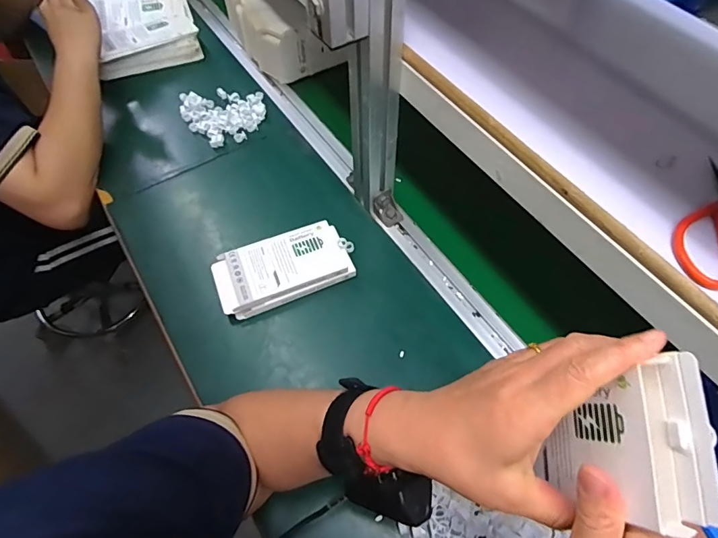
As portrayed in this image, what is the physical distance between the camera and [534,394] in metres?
0.236

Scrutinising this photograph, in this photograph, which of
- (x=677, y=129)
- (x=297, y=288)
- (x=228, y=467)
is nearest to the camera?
(x=228, y=467)

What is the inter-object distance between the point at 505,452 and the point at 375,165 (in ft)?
1.253

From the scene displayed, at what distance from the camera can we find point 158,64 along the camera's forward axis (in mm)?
757

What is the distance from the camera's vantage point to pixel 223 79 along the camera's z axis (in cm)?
75.7

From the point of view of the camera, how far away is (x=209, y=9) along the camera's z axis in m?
0.871

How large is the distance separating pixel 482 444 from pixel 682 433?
0.095 metres

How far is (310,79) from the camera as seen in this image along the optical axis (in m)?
0.764

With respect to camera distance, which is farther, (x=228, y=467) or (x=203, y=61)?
(x=203, y=61)

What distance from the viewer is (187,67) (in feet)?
2.555

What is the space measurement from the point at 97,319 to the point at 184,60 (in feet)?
2.607

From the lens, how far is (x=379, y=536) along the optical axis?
1.354ft

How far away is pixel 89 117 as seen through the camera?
2.102 feet

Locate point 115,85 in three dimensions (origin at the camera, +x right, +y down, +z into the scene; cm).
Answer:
(-39.5, -29.8, 73.7)

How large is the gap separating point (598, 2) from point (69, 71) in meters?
0.693

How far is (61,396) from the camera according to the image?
3.672 ft

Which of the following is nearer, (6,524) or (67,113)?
(6,524)

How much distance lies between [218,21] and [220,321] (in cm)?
63.3

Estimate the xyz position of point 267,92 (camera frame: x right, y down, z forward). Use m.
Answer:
(-0.149, -0.289, 0.729)

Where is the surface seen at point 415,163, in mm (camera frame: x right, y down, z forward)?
(82, -152, 632)

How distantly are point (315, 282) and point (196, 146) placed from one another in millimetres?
312

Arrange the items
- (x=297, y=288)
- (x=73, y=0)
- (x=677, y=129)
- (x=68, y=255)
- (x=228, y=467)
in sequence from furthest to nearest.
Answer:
(x=68, y=255) → (x=73, y=0) → (x=297, y=288) → (x=677, y=129) → (x=228, y=467)

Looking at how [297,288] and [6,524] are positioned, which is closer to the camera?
[6,524]
